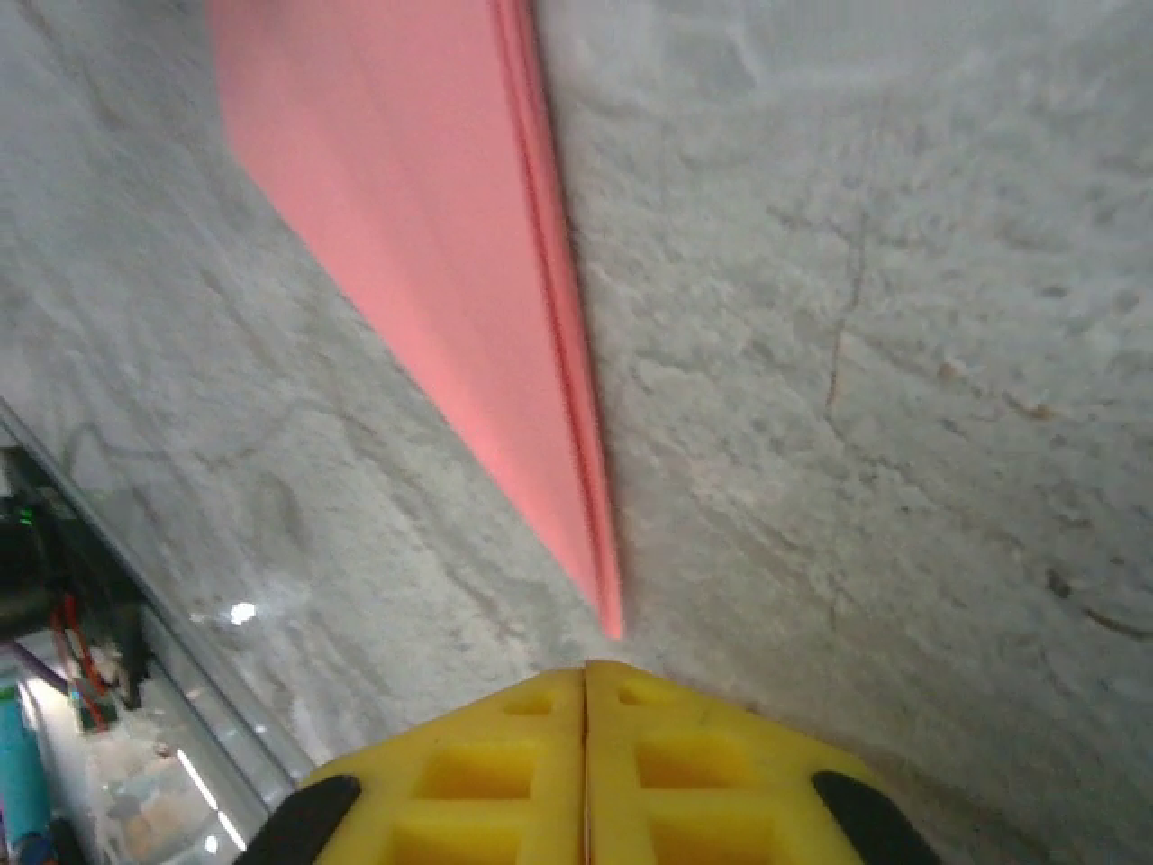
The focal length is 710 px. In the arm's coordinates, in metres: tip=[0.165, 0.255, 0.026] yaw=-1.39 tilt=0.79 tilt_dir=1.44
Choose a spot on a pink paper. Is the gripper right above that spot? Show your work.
Pink paper: at (386, 121)
Spot straight below the gripper: (650, 659)
Offset right in the picture ≈ -0.040 m
Offset up in the picture ≈ 0.078 m
Picture right, in the arm's axes = (cos(yaw), sin(yaw)) = (cos(-1.39), sin(-1.39)) = (0.180, -0.984)
Picture up, in the arm's axes = (-sin(yaw), cos(yaw)) = (0.984, 0.180)
Move = offset right × picture right + offset up × picture up = -0.040 × (0.180, -0.984) + 0.078 × (0.984, 0.180) = (0.070, 0.053) m
Target = tip + move = (0.165, 0.255) + (0.070, 0.053) = (0.235, 0.308) m
Distance to move = √(0.070² + 0.053²) = 0.088 m
Lined up (within 0.02 m)? 0.088 ≥ 0.02, so no
